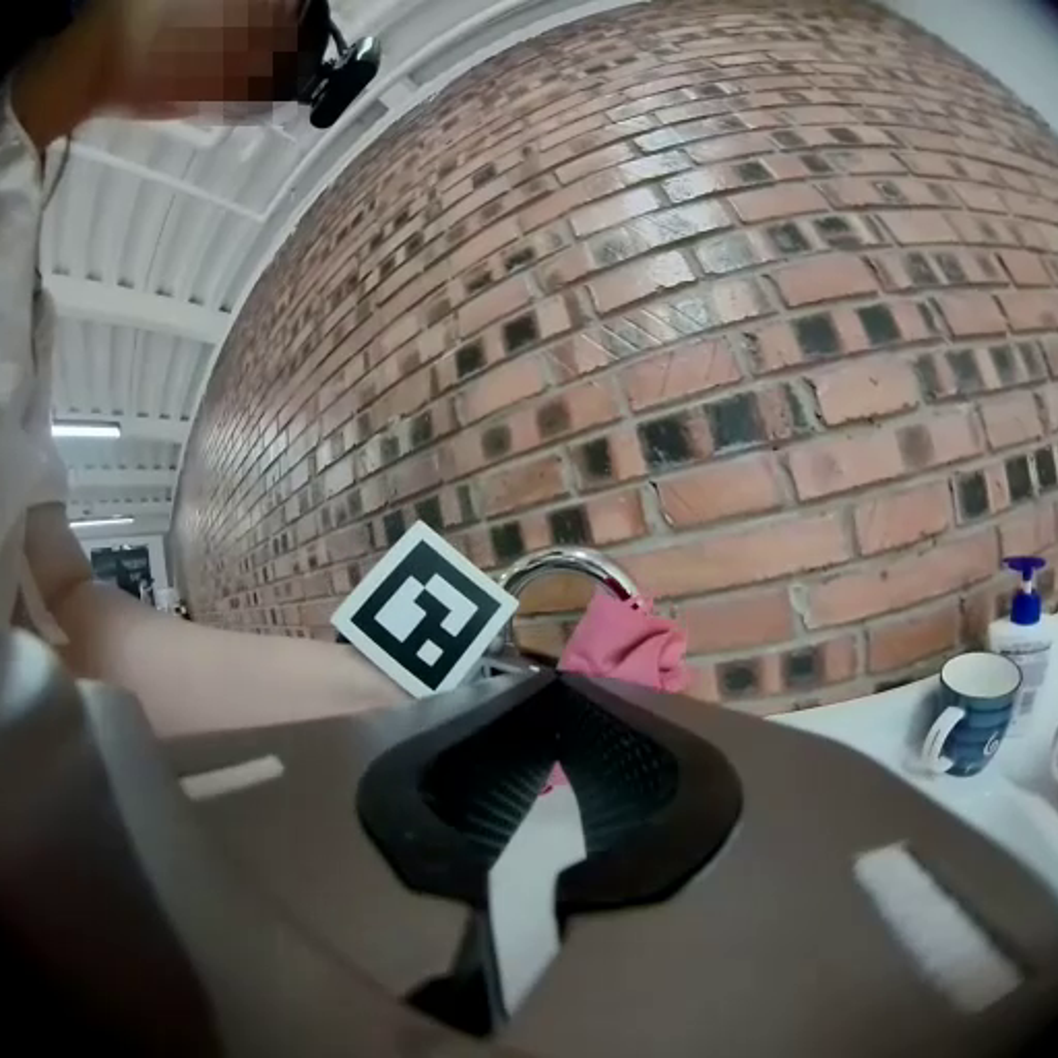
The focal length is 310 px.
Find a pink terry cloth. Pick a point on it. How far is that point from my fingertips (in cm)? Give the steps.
Where the fingertips would meet: pixel (538, 669), depth: about 10.7 cm
Pink terry cloth: pixel (620, 641), depth: about 19.4 cm
Ahead = object depth - fingertip depth = 19.4 - 10.7 = 8.7 cm
Right of the fingertips: about 4.8 cm
Down from the fingertips: about 2.4 cm
Distance = sqrt(ahead^2 + right^2 + down^2) = sqrt(8.7^2 + 4.8^2 + 2.4^2) = 10.2 cm
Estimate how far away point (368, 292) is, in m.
0.46
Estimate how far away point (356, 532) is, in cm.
48.1
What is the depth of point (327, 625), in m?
0.55
